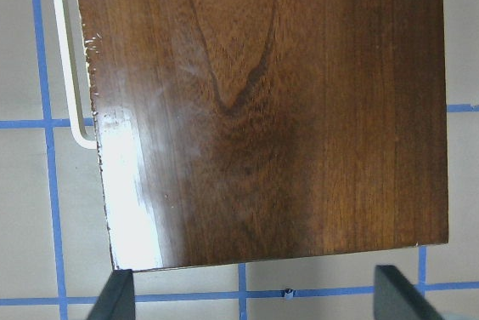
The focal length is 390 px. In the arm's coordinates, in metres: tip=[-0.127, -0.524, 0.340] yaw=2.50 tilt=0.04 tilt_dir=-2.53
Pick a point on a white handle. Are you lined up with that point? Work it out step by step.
White handle: at (65, 56)
Where the gripper would land: (236, 196)
Offset right in the image ≈ -0.142 m
Offset up in the image ≈ 0.113 m
Image right, in the arm's axes = (cos(yaw), sin(yaw)) = (cos(2.50), sin(2.50)) = (-0.801, 0.598)
Image up, in the arm's axes = (-sin(yaw), cos(yaw)) = (-0.598, -0.801)
Move = offset right · image right + offset up · image up = -0.142 · (-0.801, 0.598) + 0.113 · (-0.598, -0.801) = (0.046, -0.175) m
New position = tip + move = (-0.127, -0.524) + (0.046, -0.175) = (-0.081, -0.699) m
Distance to move = √(0.046² + (-0.175)²) = 0.181 m
Lined up (within 0.02 m)? 0.181 ≥ 0.02, so no
